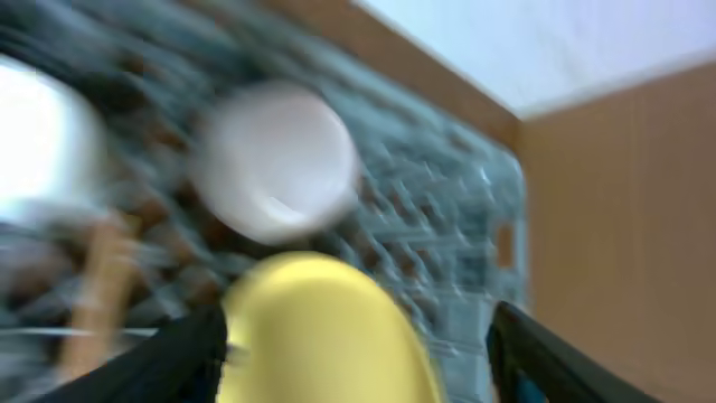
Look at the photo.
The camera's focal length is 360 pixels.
- the pale pink cup at (280,162) distance from lens (centimetres): 23.7
- range pixel (606,54) to pixel (490,231) (centimetres): 28.1
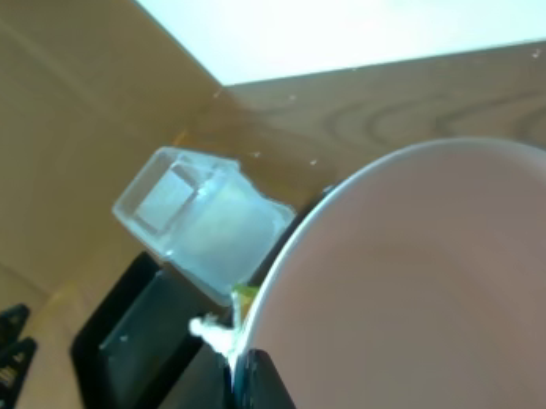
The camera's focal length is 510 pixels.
- the cup at (486,323) distance from lens (centimetres): 14.6
- range the cup at (486,323) to pixel (258,150) (centimetres): 67.2
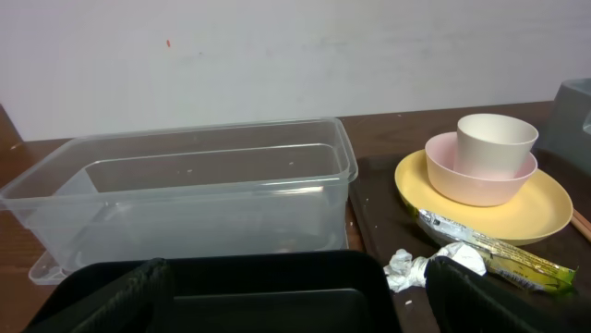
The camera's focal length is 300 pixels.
- the white wall at (277,55) distance from lens (centimetres): 53.7
- range the white wall at (277,55) to the round yellow plate at (554,213) (centimetres): 45.4
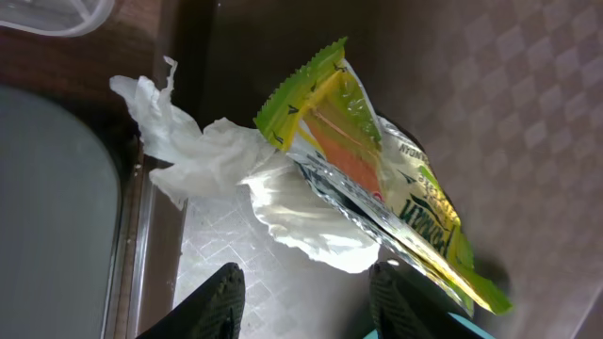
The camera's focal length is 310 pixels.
- pixel (567,319) distance from lens (centimetres): 21.0
- range the crumpled white tissue at (217,151) to pixel (58,185) (centimetres): 6.9
